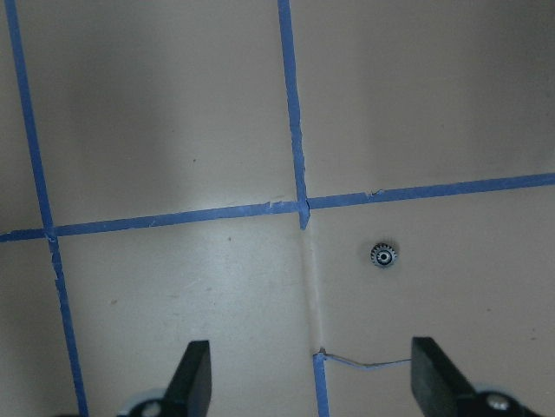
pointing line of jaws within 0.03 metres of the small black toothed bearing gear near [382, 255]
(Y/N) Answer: N.
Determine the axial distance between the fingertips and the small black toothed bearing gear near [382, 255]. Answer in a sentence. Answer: In the gripper's forward direction, the gap from the tips to the small black toothed bearing gear near [382, 255] measures 0.197 metres.
